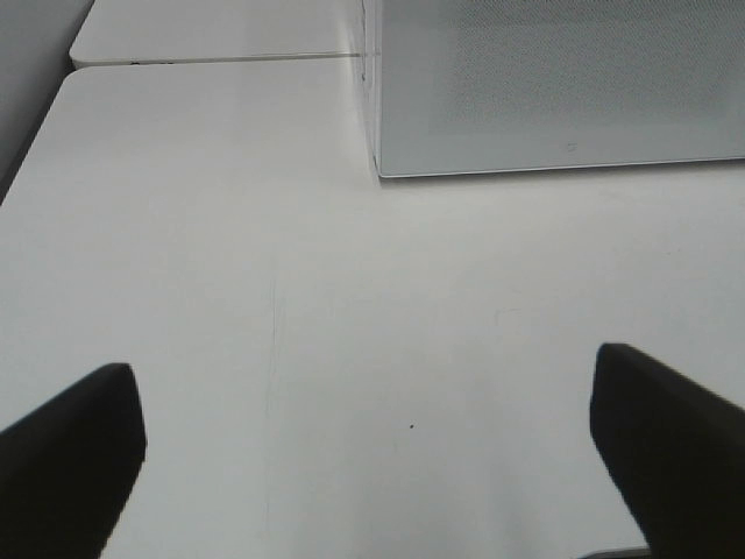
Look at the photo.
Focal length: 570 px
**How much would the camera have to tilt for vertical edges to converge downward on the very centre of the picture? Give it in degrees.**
39

